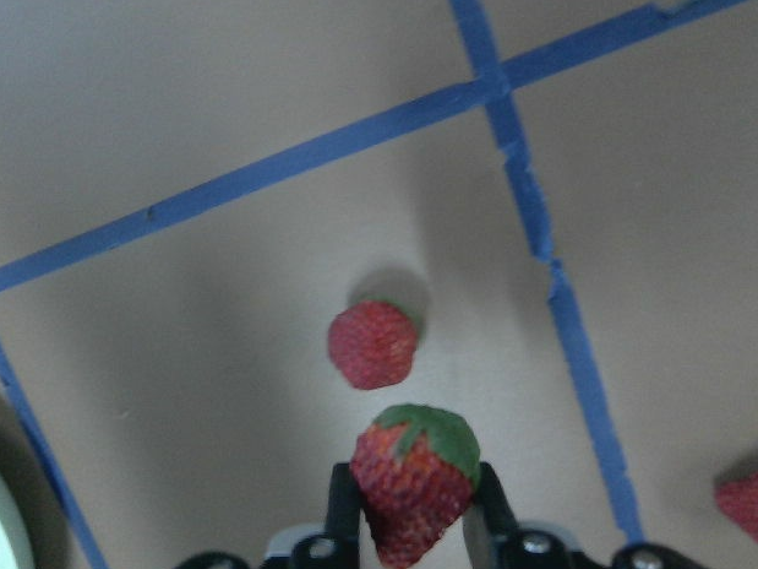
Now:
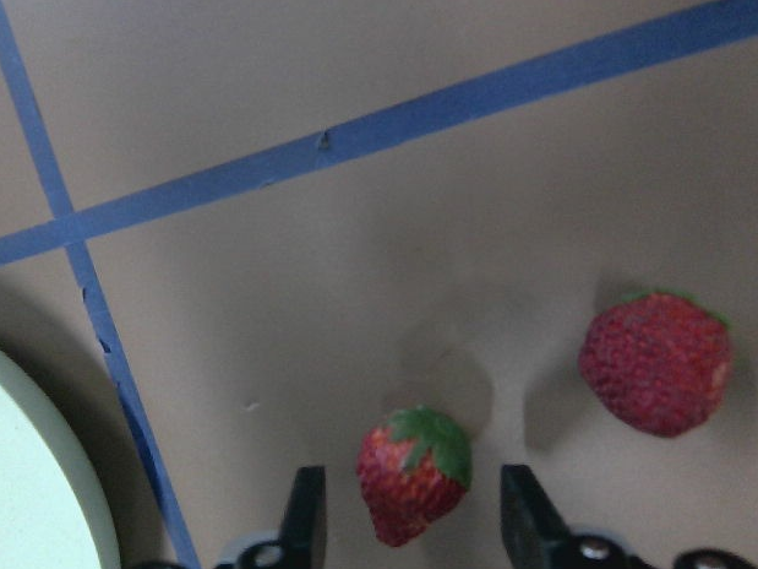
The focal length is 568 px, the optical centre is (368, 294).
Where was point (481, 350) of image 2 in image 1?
[278, 351]
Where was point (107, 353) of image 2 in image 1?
[6, 386]
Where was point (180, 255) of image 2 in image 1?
[56, 305]
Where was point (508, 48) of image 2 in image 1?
[263, 145]
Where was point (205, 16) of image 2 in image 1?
[55, 130]
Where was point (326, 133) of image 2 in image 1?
[150, 208]
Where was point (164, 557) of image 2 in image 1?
[70, 547]
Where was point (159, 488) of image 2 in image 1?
[60, 491]
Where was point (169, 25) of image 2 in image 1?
[29, 137]
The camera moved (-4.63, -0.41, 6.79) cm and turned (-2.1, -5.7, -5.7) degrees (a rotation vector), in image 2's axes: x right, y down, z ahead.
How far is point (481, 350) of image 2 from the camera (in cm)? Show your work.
Same point in image 1: (278, 351)
Lens distortion: small
Without the rotation = (278, 351) rotated by (2.1, 5.7, 5.7) degrees = (331, 323)
Parallax in x = 331 - 481 = -150 px
Pixels from centre = 331 - 368 = -37 px
Depth = (focal length × move right - pixels from centre × move ahead) / parallax = (568 × (-4.63) - (-37) × 6.79) / (-150) = (-2629.84 - (-251.23)) / (-150) = -2378.61 / (-150) = 15.9 cm
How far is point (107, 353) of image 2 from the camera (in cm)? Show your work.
Same point in image 1: (6, 386)
Lens distortion: small
Without the rotation = (6, 386) rotated by (2.1, 5.7, 5.7) degrees = (76, 329)
Parallax in x = 76 - 107 = -31 px
Pixels from centre = 76 - 368 = -292 px
Depth = (focal length × move right - pixels from centre × move ahead) / parallax = (568 × (-4.63) - (-292) × 6.79) / (-31) = (-2629.84 - (-1982.68)) / (-31) = -647.16 / (-31) = 20.9 cm
